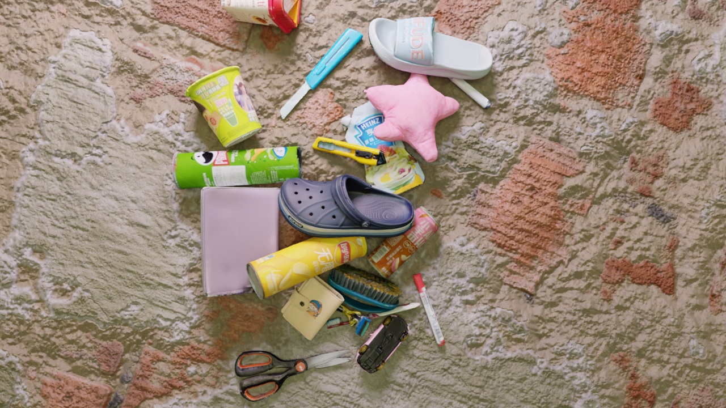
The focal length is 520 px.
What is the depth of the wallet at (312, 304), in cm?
99.0
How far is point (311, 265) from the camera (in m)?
0.908
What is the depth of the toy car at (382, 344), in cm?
100.2
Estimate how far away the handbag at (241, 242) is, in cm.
97.0
